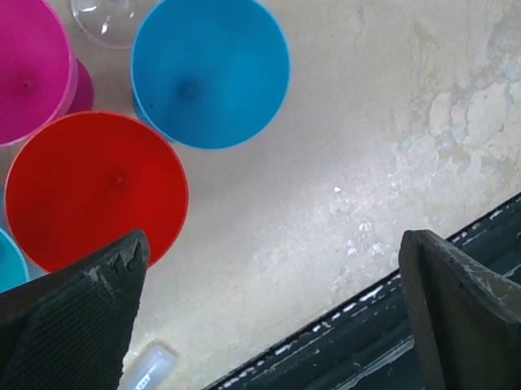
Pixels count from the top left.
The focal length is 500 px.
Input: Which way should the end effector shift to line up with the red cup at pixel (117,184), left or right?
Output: left
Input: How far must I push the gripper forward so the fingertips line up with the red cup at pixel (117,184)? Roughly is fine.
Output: Estimated 0.13 m.
